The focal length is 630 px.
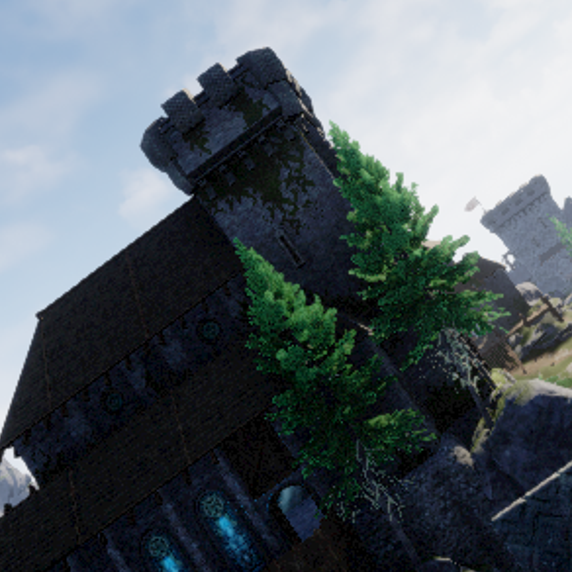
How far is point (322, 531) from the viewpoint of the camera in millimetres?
24548

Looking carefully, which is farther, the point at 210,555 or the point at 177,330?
the point at 177,330

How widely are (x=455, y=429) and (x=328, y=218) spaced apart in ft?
37.9

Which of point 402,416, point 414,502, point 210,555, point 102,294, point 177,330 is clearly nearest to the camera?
point 402,416

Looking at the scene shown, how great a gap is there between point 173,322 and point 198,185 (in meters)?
6.78

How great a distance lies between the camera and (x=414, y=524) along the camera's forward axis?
26.2 metres

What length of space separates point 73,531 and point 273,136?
19.8m

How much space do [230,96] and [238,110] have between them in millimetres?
743

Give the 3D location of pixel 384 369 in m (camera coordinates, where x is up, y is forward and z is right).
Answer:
(-3.46, 26.92, 4.35)

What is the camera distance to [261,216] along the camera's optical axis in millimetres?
31232

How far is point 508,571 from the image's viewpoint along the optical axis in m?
24.5

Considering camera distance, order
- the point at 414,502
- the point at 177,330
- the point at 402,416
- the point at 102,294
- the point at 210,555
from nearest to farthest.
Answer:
the point at 402,416
the point at 414,502
the point at 210,555
the point at 177,330
the point at 102,294

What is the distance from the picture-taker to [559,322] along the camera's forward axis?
61617 millimetres

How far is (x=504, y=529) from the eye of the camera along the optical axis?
563 cm

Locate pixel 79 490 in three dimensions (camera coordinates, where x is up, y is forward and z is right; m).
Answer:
(-9.01, 31.49, -8.98)

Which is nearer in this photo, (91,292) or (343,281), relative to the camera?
(343,281)

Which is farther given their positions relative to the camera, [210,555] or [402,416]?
[210,555]

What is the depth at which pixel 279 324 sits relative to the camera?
24420 mm

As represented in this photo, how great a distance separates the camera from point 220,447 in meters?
28.8

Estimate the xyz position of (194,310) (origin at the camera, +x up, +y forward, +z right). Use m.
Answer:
(-1.03, 32.25, -4.22)

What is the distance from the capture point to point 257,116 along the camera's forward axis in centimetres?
3048

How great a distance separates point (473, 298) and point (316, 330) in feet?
20.2

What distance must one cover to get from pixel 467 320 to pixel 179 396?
14201 mm
